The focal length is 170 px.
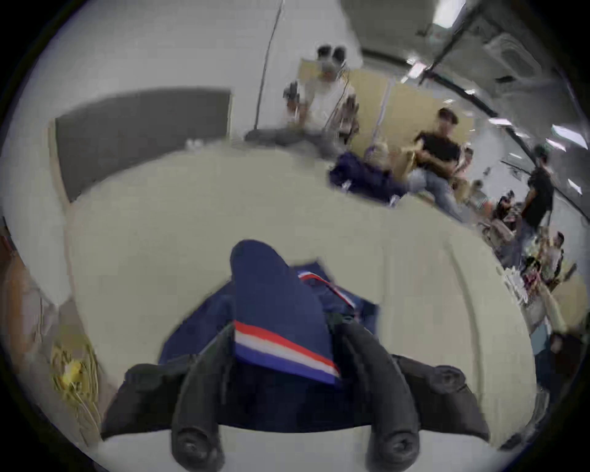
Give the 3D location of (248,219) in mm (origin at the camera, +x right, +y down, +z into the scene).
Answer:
(-106, -38, 385)

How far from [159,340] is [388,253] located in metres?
0.47

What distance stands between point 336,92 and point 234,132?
0.86m

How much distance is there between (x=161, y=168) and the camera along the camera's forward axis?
564 mm

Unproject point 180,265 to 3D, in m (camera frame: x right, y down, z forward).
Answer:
(-0.196, 0.050, 0.255)

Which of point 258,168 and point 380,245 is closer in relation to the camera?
point 380,245

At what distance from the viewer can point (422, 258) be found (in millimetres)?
389

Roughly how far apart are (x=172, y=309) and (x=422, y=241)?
647 millimetres

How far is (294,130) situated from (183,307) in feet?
4.43

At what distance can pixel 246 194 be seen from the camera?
472mm

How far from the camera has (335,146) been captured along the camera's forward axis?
1.07 m

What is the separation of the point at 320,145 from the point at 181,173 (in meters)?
0.96

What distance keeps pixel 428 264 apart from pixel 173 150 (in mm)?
1256

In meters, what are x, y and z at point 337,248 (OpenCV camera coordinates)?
(0.090, 0.024, 0.363)

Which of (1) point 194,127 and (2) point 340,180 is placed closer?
(2) point 340,180

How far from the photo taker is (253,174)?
0.60 m

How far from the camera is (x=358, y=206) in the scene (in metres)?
0.54

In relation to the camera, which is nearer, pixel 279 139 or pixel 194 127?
pixel 194 127

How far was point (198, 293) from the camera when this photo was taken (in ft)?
0.74

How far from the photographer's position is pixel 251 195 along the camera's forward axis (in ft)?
1.56

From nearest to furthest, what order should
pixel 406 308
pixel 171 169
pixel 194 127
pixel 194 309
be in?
pixel 194 309
pixel 406 308
pixel 171 169
pixel 194 127

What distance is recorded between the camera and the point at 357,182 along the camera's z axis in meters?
0.62

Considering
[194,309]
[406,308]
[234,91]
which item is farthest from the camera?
[234,91]
